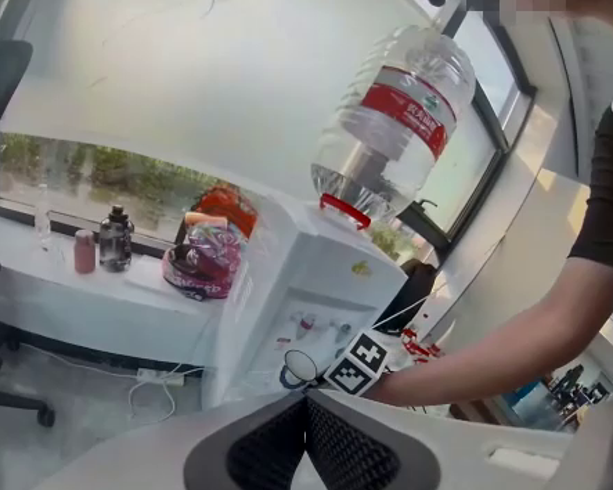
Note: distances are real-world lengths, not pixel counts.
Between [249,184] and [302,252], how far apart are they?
2.125 ft

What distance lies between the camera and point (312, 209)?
1.451ft

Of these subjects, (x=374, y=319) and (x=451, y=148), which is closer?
(x=374, y=319)

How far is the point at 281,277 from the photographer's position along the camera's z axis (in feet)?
1.105

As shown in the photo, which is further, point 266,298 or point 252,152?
point 252,152

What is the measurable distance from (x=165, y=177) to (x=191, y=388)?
88.3 centimetres

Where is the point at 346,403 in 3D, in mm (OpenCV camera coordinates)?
(17, 67, 72)

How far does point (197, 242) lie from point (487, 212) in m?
1.692

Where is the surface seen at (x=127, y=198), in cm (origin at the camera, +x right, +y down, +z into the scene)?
(-75.5, -22.8, 74.4)

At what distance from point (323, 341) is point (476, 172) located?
151.4 centimetres

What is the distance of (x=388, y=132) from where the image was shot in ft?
1.139

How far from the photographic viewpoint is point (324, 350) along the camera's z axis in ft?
1.632

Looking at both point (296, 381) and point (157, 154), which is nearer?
point (296, 381)

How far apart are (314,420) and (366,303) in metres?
0.391

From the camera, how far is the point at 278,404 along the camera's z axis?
0.076 metres

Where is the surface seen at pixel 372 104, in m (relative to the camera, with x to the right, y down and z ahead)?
(0.117, -0.258, 0.346)

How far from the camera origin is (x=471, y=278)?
1138mm

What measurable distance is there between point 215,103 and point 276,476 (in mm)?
969

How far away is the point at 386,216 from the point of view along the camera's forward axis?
0.435m

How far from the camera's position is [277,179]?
89.5 cm

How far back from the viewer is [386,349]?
29.6 centimetres

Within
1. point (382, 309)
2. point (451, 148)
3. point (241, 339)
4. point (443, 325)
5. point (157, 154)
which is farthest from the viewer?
point (443, 325)

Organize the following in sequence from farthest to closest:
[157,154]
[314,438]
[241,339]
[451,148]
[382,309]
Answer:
[451,148] > [157,154] > [382,309] > [241,339] > [314,438]
